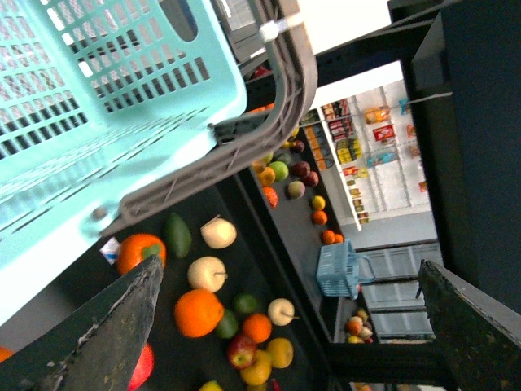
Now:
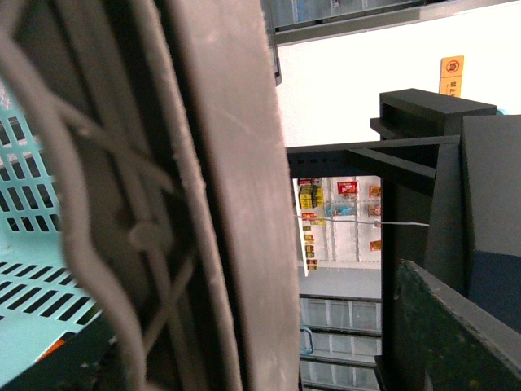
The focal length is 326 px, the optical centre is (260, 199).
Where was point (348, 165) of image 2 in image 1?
[360, 55]
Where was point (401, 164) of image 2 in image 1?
[405, 28]
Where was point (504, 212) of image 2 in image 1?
out of view
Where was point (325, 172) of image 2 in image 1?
[342, 70]
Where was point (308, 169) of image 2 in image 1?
[326, 71]
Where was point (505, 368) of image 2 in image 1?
on the gripper
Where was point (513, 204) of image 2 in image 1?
out of view
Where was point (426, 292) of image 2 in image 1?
on the gripper
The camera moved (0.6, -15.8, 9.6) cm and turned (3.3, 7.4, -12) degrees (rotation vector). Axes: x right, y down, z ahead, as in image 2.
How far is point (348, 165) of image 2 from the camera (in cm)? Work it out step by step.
Match in image 1: (360, 55)
Lens distortion: small
Without the rotation = (360, 55) rotated by (-3.3, -7.4, 12) degrees = (338, 99)
Parallax in y = 99 − 165 = -66 px
Pixels from centre = 99 − 199 = -100 px
Depth = (focal length × move down − pixels from centre × move ahead) ÷ parallax = (326 × (-15.8) − (-100) × 9.6) ÷ (-66) = (-5150.8 − (-960)) ÷ (-66) = -4190.8 ÷ (-66) = 63.5 cm
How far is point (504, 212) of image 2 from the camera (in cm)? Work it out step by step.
Match in image 1: out of view, so can't triangulate
Depth by eye ≈ 26.6 cm
